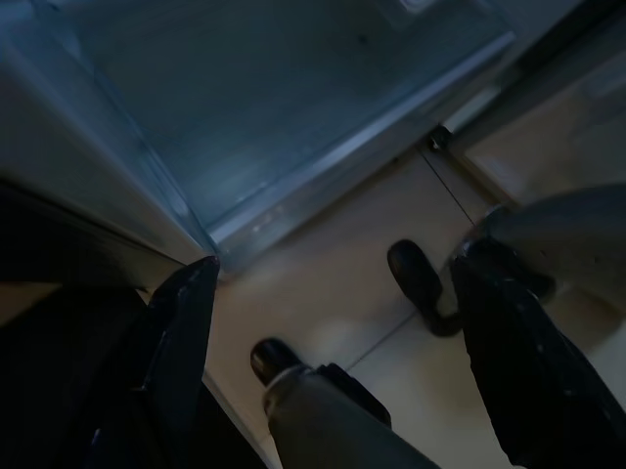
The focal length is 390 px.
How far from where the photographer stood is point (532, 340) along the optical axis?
7.2 cm

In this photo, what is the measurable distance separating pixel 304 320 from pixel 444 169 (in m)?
0.387

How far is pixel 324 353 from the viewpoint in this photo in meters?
0.664

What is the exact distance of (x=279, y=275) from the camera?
67.6 centimetres

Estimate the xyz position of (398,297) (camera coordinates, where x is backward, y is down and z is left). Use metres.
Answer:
(-0.705, 0.114, -0.155)

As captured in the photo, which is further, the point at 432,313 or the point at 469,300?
the point at 432,313

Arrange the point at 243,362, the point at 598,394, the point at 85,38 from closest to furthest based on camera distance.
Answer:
1. the point at 598,394
2. the point at 85,38
3. the point at 243,362

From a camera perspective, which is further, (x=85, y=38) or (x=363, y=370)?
(x=363, y=370)

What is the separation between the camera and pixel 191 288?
0.089 metres

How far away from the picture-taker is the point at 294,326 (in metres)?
0.669

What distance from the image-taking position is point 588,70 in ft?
1.337

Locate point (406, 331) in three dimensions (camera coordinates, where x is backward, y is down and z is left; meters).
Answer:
(-0.697, 0.174, -0.168)

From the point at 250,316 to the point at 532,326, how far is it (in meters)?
0.615

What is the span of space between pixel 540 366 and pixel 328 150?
285 millimetres

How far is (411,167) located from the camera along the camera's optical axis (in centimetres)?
73.9

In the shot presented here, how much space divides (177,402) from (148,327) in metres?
0.016

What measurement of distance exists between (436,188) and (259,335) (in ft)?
1.384

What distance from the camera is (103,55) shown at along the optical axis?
389 millimetres

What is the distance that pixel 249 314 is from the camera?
660 mm

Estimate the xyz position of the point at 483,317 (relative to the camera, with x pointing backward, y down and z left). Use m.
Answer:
(-0.089, 0.019, -0.039)

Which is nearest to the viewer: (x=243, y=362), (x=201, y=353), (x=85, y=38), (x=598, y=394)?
(x=598, y=394)

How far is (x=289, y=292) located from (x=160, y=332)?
0.609 m
